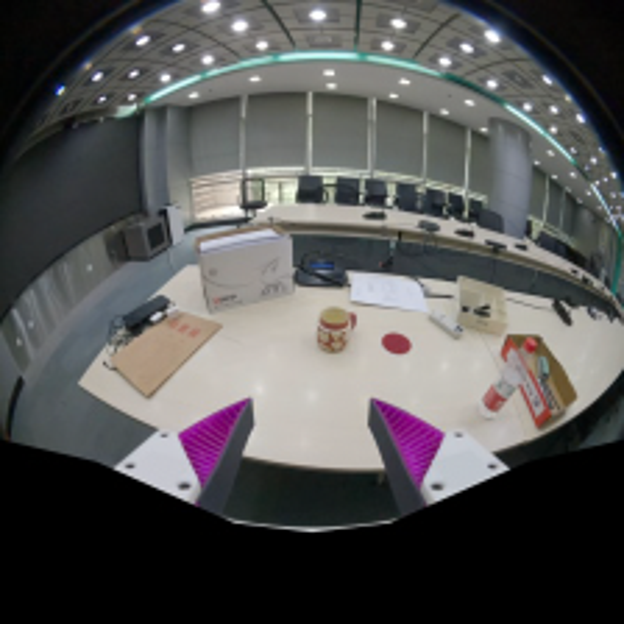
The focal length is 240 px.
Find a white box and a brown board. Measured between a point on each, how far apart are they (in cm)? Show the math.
White box: at (246, 268), depth ≈ 75.9 cm
Brown board: at (162, 352), depth ≈ 60.7 cm
Offset across the image ≈ 34.2 cm
Depth offset = 75.9 - 60.7 = 15.2 cm
Distance = √(offset across the image² + depth offset²) = √(34.2² + 15.2²) = 37.4 cm
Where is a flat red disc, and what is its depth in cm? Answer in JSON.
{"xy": [396, 344], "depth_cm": 67.8}
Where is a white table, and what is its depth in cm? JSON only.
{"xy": [279, 377], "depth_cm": 57.2}
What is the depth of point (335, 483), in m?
1.04
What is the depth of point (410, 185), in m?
4.58
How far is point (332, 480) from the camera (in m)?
1.05
